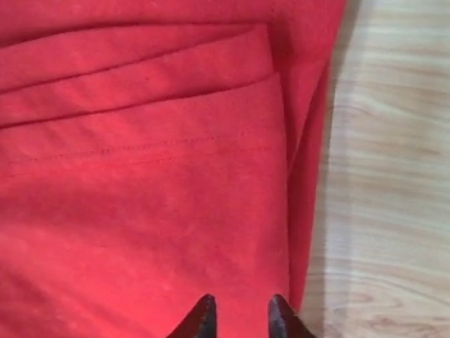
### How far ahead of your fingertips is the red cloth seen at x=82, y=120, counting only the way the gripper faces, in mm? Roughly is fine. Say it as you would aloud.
sixty-one millimetres

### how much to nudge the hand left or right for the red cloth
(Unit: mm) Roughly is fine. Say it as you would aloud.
left fifty-six millimetres

